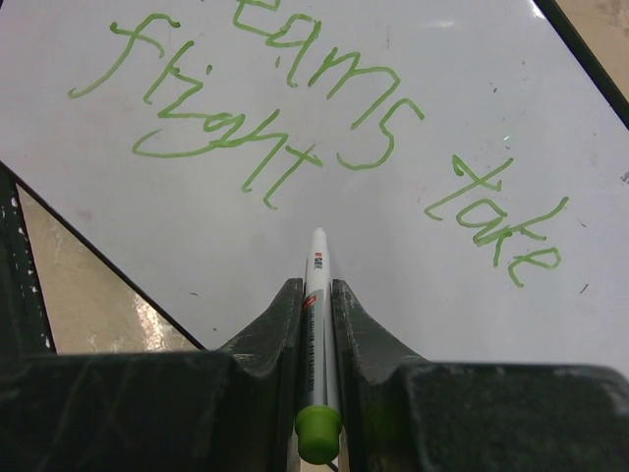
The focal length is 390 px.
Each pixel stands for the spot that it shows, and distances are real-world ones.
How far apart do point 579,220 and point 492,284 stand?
5.4 cm

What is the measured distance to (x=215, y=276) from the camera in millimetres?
255

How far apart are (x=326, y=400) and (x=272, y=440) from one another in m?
0.02

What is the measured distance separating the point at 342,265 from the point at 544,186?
0.12m

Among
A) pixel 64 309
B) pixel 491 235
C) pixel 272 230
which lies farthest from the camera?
pixel 64 309

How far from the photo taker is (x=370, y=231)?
0.22 m

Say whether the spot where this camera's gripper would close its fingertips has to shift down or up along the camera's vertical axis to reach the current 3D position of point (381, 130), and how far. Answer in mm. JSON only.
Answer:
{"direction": "up", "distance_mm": 75}

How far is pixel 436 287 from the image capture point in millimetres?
226

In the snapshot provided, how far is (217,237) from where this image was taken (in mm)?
242

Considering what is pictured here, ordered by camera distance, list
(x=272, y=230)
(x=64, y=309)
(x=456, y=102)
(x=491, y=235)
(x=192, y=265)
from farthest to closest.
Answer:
(x=64, y=309)
(x=192, y=265)
(x=272, y=230)
(x=491, y=235)
(x=456, y=102)

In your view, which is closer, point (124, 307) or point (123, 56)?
point (123, 56)

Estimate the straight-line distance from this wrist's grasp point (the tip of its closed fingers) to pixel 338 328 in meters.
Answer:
0.05

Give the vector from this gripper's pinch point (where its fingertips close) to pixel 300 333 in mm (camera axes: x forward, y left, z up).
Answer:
(-41, 5, -8)

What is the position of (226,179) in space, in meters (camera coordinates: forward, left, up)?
(0.225, 0.056, 0.037)

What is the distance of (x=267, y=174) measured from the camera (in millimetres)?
218

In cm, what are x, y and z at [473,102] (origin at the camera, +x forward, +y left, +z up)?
(18.3, -7.2, 6.6)

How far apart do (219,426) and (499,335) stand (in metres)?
0.23

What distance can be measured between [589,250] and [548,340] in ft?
0.20

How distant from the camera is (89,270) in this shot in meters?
0.31

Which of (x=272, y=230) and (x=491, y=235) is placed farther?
(x=272, y=230)

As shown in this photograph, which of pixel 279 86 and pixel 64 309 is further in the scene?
pixel 64 309

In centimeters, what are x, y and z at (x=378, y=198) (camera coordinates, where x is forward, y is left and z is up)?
(21.1, -3.1, 2.4)

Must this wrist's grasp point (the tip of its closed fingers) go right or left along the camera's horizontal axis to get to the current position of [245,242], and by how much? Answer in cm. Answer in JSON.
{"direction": "left", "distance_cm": 4.6}

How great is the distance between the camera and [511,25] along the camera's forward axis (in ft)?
0.55

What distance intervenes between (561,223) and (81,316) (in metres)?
0.34

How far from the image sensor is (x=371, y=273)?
0.758ft

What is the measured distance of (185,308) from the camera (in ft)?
0.89
